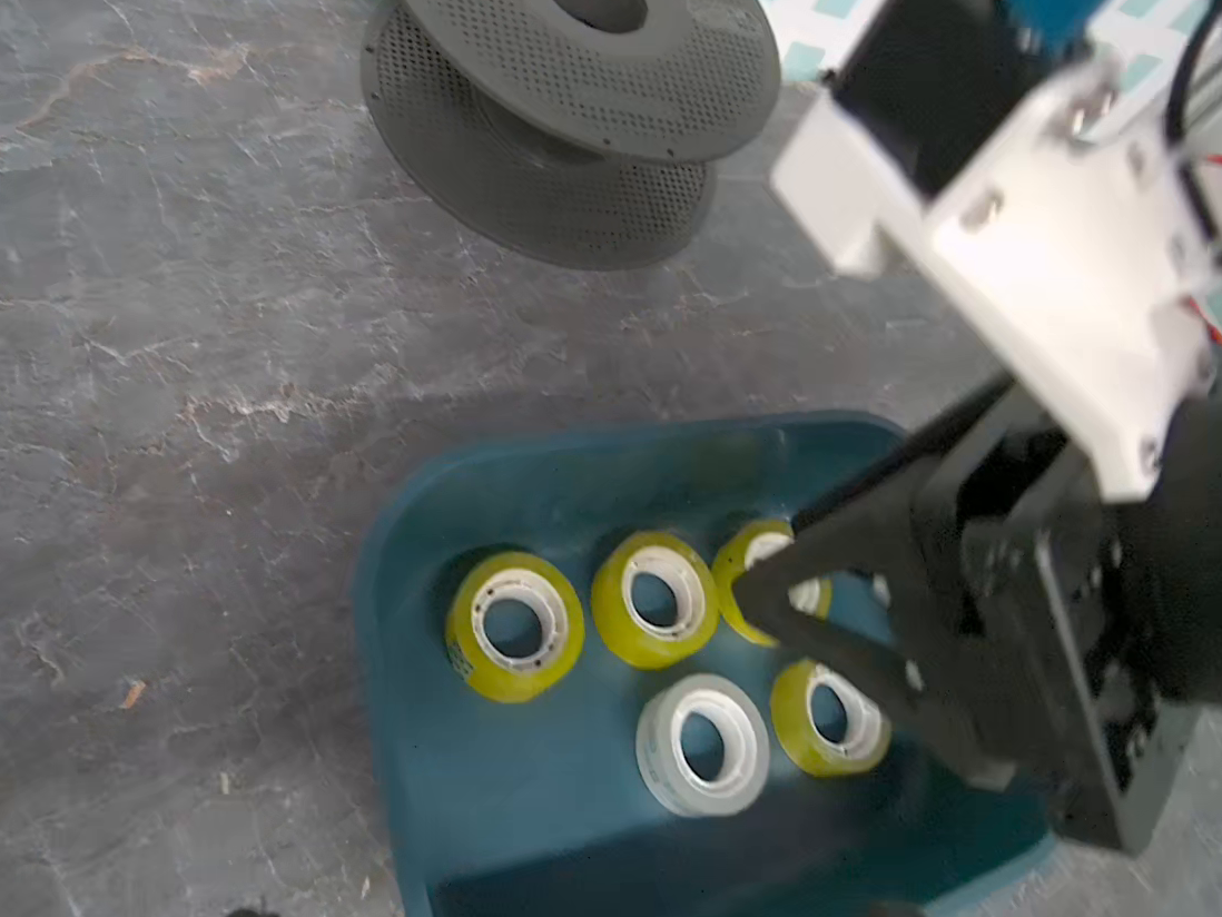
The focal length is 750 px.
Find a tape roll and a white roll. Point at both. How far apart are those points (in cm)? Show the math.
Tape roll: pixel (508, 578), depth: about 27.6 cm
White roll: pixel (693, 796), depth: about 26.4 cm
Offset across the image: about 9.8 cm
Depth offset = 27.6 - 26.4 = 1.2 cm
Distance = sqrt(offset across the image^2 + depth offset^2) = sqrt(9.8^2 + 1.2^2) = 9.9 cm
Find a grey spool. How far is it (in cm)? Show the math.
Pixel: (589, 212)
Opposite edges: (361, 75), (684, 246)
Size in pixels = sqrt((684 - 361)^2 + (246 - 75)^2) = 365 px
True size: about 18.0 cm
Distance from the camera = focal length * true size / size in pixels = 750 * 18.0 / 365 = 37.0 cm
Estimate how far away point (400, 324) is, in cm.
32.2
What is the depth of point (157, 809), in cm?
22.7
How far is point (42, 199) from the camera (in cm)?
28.9
